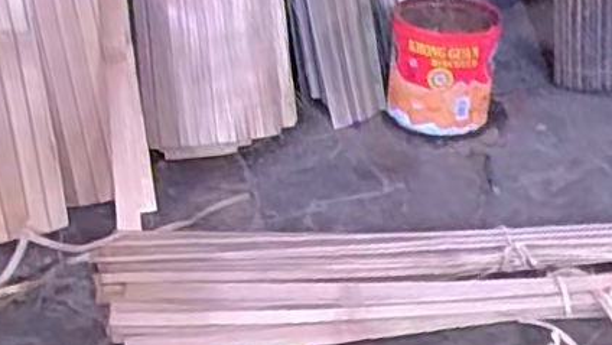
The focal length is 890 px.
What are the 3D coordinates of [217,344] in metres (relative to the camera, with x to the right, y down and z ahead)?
(-0.087, 0.168, 0.871)

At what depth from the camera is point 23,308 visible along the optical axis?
3.041 feet

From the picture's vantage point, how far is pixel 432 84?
1213 mm

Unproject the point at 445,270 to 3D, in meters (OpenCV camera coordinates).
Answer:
(0.151, 0.106, 0.954)

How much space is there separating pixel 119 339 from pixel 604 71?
81.2 centimetres

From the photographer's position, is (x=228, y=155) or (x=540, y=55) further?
(x=540, y=55)

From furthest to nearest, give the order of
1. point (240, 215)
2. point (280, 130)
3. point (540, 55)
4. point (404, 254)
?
point (540, 55) > point (280, 130) > point (240, 215) > point (404, 254)

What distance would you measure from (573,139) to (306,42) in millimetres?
404

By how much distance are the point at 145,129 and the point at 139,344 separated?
33.7cm

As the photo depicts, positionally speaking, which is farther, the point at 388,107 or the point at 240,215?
the point at 388,107

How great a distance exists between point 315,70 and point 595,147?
41.6 cm

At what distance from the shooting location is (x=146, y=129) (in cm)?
111.2

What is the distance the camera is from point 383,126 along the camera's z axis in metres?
1.28

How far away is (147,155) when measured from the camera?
110.0cm

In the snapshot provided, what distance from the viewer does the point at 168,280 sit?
3.051 feet

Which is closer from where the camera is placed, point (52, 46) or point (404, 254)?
point (404, 254)

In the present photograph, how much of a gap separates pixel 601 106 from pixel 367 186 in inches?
15.70

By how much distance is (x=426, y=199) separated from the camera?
1.11 metres

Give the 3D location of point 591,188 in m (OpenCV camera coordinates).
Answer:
(0.367, 0.020, 1.126)

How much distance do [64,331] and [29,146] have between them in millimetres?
235

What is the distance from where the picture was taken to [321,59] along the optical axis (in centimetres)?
129.1

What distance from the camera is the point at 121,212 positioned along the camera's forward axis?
1.08 metres

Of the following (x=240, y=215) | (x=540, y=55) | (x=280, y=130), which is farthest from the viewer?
(x=540, y=55)
